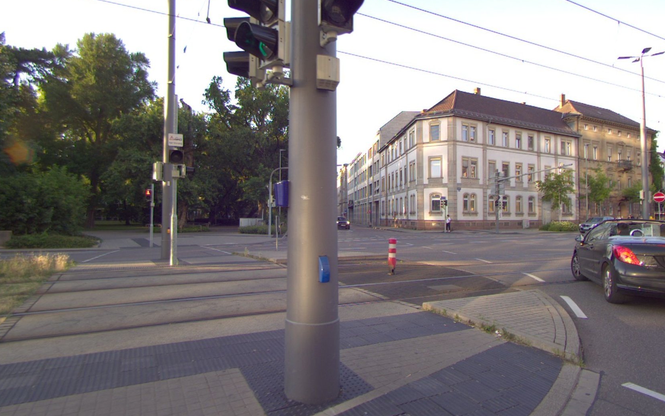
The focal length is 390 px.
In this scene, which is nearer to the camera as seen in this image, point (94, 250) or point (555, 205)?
point (94, 250)

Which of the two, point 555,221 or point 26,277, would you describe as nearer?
point 26,277

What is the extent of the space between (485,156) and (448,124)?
655 centimetres

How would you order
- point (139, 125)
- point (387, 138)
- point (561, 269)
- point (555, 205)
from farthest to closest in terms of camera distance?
point (387, 138)
point (555, 205)
point (139, 125)
point (561, 269)

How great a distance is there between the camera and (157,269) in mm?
10000

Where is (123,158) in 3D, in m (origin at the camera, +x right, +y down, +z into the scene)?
(-18.90, -4.28, 35.37)

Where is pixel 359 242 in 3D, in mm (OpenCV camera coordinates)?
(1370, 1677, 20150)

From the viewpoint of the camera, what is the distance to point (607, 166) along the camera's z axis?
57.9 metres

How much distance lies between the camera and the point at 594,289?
23.9ft

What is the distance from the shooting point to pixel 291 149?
3.01m

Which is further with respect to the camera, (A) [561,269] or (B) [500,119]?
(B) [500,119]

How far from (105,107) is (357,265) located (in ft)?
134

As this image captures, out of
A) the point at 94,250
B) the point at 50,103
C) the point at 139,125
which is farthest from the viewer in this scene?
the point at 50,103

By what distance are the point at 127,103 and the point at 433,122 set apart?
109 feet

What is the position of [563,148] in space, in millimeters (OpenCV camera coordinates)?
(30950, -7708, 52792)

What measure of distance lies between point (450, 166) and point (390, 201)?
17.4 meters

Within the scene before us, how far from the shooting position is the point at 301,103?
294cm

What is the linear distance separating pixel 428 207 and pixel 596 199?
75.5ft

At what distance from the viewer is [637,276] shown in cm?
585

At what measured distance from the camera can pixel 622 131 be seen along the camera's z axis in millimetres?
60566

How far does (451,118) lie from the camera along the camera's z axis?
139ft

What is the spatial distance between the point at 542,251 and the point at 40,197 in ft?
80.1

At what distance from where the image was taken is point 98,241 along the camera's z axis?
73.2ft
